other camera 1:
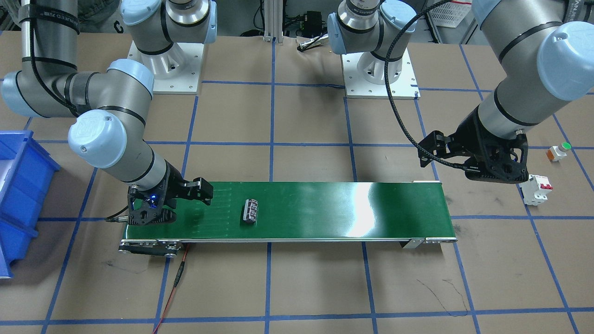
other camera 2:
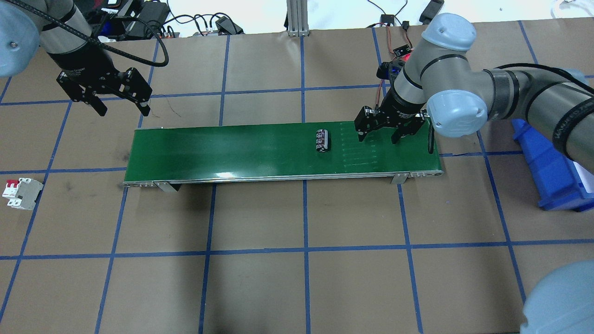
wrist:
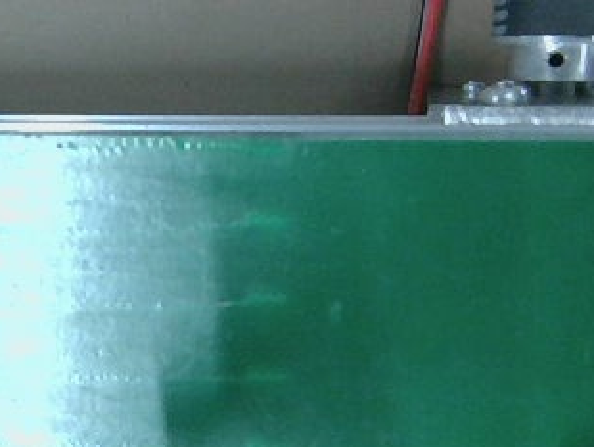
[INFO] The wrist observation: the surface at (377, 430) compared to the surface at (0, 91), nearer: surface at (377, 430)
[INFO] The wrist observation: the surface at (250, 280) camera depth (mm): 168
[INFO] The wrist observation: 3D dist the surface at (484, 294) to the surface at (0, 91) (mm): 141
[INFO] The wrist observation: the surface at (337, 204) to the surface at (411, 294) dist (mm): 21
